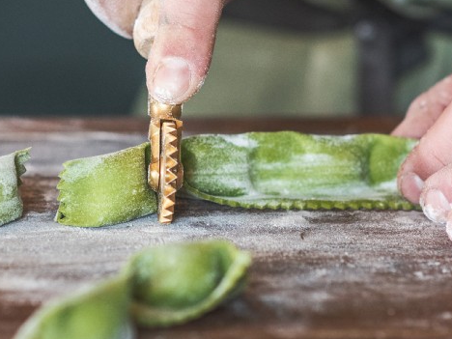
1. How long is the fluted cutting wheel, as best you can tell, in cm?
3.5 centimetres.
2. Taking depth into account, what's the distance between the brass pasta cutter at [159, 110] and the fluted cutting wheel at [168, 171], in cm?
2.4 centimetres.
